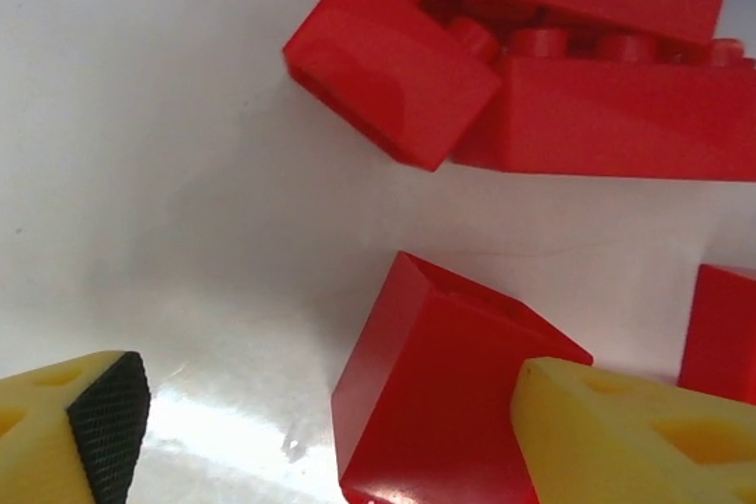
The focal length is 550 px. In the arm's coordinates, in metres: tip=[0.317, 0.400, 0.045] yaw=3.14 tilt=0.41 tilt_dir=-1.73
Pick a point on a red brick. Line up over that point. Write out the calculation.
Red brick: pixel (435, 395)
Going straight down, the gripper lands at: (334, 328)
Error right in the image ≈ 0.015 m
Error up in the image ≈ 0.000 m
Image right, in the arm's axes = (cos(yaw), sin(yaw)) = (cos(3.14), sin(3.14)) = (-1.000, 0.002)
Image up, in the arm's axes = (-sin(yaw), cos(yaw)) = (-0.002, -1.000)
Move = error right × image right + error up × image up = 0.015 × (-1.000, 0.002) + 0.000 × (-0.002, -1.000) = (-0.015, 0.000) m
Target = tip + move = (0.317, 0.400) + (-0.015, 0.000) = (0.302, 0.400) m
Length of the move = √((-0.015)² + 0.000²) = 0.015 m
Lined up before moving (within 0.02 m)? 0.015 < 0.02, so yes
